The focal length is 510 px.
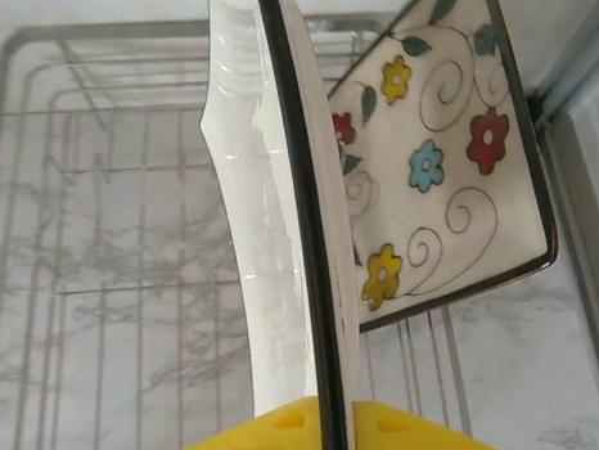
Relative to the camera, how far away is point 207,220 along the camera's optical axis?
469 millimetres

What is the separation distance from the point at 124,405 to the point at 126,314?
0.07 metres

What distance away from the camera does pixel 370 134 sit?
401 millimetres

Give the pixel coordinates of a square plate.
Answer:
(295, 174)

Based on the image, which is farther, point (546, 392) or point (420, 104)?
point (546, 392)

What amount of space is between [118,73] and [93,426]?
0.30m

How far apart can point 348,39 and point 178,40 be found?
14.2cm

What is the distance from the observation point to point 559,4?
41.6 cm

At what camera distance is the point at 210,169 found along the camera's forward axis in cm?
48.7

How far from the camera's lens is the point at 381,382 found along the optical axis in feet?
1.38

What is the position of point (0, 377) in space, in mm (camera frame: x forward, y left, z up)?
(424, 241, -123)

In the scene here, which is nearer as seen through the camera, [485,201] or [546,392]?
[485,201]

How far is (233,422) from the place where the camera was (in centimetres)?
41.1

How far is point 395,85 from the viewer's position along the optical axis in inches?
14.84

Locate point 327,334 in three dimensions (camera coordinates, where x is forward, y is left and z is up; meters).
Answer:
(0.069, -0.004, -0.015)

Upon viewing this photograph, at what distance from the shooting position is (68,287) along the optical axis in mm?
449

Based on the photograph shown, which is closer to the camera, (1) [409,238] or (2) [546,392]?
(1) [409,238]

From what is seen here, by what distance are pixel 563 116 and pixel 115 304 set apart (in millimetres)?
482
